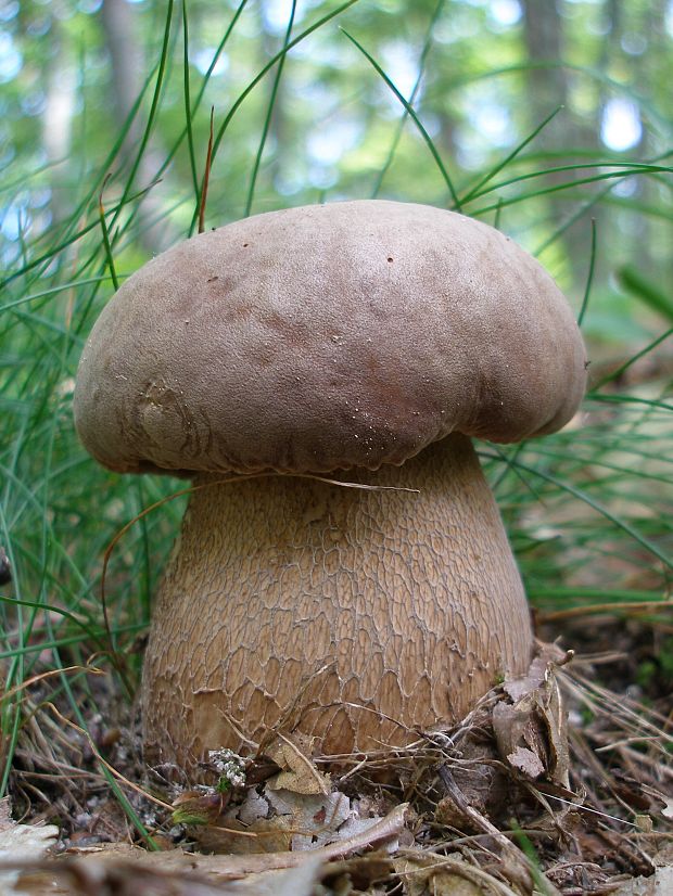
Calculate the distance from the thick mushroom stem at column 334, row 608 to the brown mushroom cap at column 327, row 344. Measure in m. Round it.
0.06 m

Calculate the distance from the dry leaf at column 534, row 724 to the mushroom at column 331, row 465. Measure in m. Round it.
0.07 m

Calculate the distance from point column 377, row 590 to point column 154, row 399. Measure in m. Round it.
0.07 m

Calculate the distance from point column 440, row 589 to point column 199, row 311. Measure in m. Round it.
0.08 m

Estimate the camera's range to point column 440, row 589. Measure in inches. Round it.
9 in

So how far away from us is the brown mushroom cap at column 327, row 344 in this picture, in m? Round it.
0.20 m

